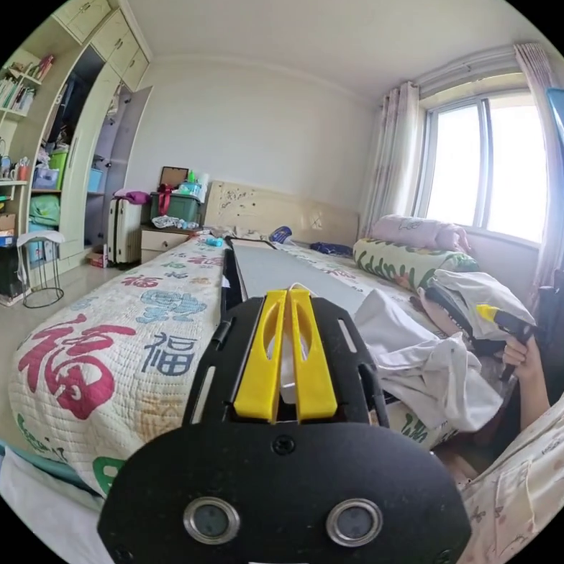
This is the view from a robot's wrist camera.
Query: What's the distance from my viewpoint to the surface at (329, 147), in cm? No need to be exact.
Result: 304 centimetres
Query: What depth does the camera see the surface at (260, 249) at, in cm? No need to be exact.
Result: 220 centimetres
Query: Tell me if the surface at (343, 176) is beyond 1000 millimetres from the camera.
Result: yes
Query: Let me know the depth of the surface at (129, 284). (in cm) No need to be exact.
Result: 63 centimetres
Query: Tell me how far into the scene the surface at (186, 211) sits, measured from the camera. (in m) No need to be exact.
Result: 2.48 metres
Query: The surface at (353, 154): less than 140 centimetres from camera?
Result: no
